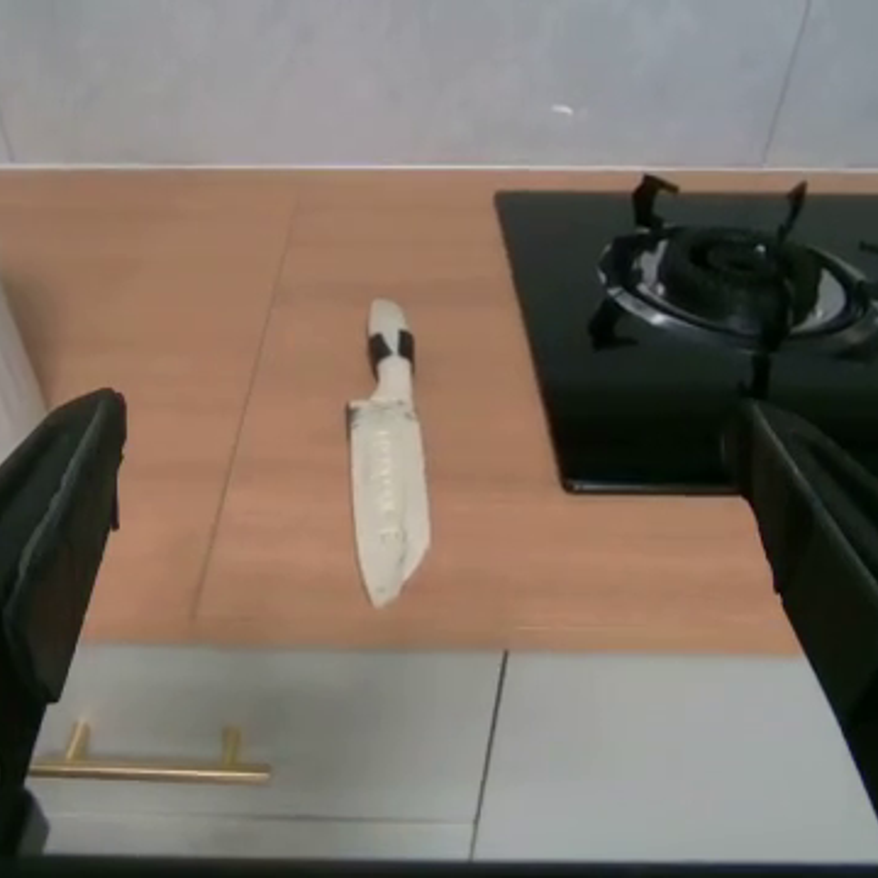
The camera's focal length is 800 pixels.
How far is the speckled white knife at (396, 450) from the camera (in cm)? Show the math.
True size ≈ 4.2 cm
Endpoints: (351, 454), (423, 449)
Size in pixels = √((423 − 351)² + (454 − 449)²) = 72 px
Distance from the camera = focal length × true size / size in pixels = 800 × 4.2 / 72 = 46.7 cm
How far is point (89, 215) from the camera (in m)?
0.748
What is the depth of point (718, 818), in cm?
52.8
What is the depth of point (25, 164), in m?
0.863
